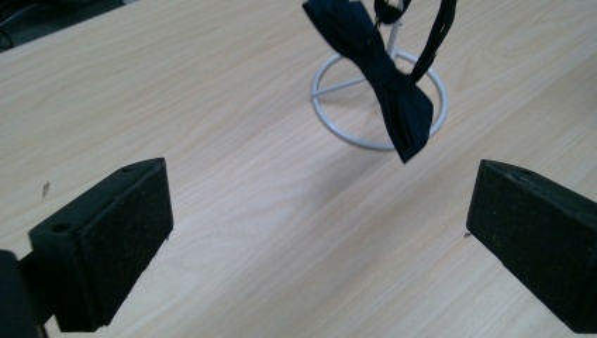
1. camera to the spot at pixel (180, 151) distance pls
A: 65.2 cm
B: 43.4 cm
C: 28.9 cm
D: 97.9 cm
C: 28.9 cm
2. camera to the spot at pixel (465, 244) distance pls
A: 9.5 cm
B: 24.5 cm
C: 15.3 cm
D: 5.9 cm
B: 24.5 cm
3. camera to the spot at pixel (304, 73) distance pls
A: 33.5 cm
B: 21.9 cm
A: 33.5 cm
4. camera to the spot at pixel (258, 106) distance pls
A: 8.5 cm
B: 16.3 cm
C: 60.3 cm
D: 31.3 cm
D: 31.3 cm
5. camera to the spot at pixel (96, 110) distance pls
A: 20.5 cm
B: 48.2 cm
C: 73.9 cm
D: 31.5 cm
D: 31.5 cm
